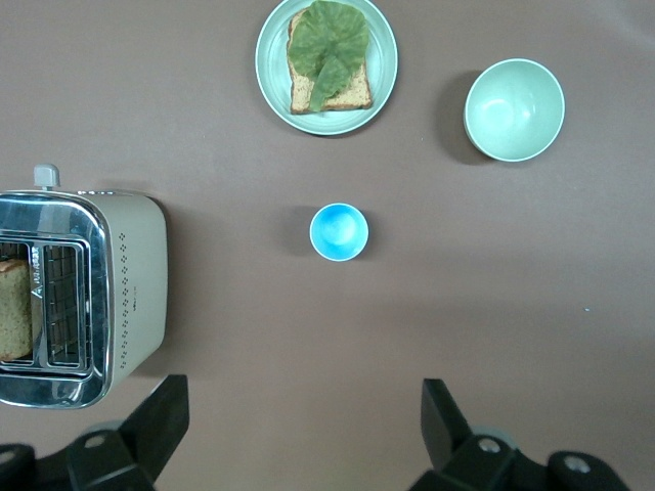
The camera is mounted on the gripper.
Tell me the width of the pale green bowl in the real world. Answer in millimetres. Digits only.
131
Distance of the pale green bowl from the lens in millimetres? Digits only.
570
